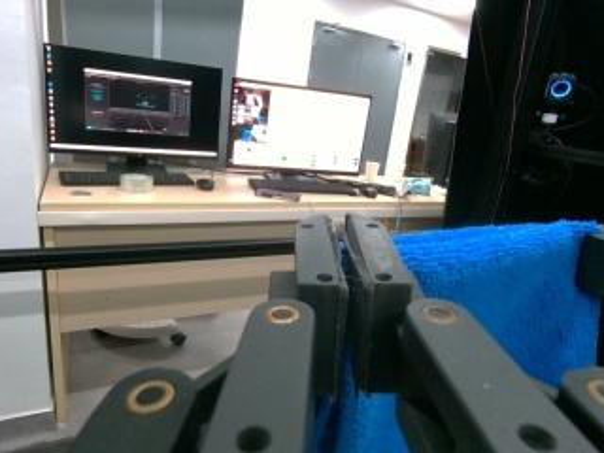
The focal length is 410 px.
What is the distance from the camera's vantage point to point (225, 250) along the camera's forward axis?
1.015 metres

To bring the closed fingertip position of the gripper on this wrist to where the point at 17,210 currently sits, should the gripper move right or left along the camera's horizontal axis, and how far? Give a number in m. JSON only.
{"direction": "left", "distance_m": 0.741}

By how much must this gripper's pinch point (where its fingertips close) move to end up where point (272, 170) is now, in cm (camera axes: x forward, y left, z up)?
(168.7, 13.6, 25.2)

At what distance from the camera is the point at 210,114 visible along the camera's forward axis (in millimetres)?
1600

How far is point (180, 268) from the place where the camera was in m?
1.340

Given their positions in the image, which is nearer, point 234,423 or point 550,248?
point 234,423

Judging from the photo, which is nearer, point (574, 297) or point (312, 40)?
point (574, 297)

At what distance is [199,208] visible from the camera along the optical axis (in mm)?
1267

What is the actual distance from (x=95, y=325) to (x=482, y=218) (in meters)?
1.319

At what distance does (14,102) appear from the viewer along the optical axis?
0.974 meters

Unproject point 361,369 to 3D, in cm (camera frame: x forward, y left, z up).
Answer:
(8.2, -1.2, -2.8)

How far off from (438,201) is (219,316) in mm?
1170

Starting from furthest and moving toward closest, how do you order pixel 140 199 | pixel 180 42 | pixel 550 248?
pixel 180 42 > pixel 140 199 > pixel 550 248

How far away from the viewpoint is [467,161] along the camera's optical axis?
4.421ft

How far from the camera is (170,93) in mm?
1513

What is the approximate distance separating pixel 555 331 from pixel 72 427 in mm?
1500

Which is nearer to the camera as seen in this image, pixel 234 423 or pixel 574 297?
pixel 234 423

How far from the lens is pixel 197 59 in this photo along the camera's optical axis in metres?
1.708

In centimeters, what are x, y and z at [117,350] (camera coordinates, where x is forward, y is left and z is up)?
(167.1, 75.9, -51.0)

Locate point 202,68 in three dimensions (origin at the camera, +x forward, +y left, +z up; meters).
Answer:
(1.540, 0.375, 0.597)

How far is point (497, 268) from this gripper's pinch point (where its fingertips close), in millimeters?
74

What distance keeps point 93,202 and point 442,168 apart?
189.0cm

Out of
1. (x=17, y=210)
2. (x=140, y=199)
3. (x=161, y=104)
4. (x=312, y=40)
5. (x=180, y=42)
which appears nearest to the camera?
(x=17, y=210)

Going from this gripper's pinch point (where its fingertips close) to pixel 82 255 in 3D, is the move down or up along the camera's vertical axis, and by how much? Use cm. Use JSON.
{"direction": "down", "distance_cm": 5.5}

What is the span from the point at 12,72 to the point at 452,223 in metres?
1.337

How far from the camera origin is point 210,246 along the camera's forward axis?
998 millimetres

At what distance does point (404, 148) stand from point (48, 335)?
207.62 inches
